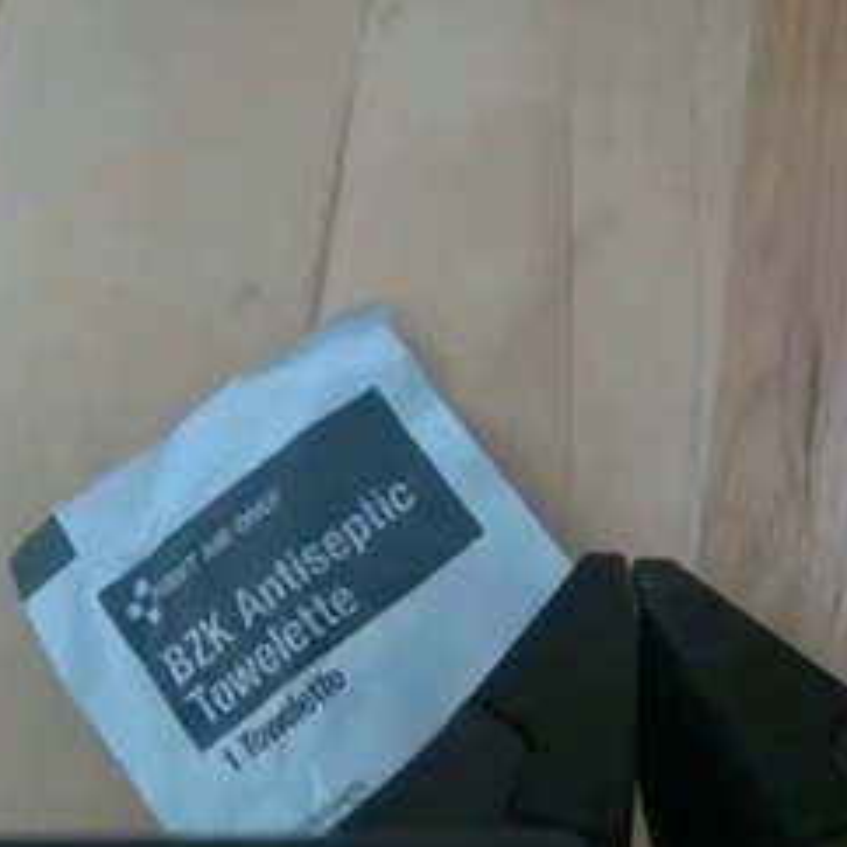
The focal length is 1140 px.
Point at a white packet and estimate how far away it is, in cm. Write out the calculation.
Position in the image: (292, 579)
Endpoints: (103, 737), (481, 454)
Apparent span = √((481 − 103)² + (737 − 454)²) = 472 px
Real span ≈ 4.9 cm
Depth = focal length × real span / apparent span = 1140 × 4.9 / 472 = 11.8 cm
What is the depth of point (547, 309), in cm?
12.3
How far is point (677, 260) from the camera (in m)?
0.123
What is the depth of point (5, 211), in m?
0.128
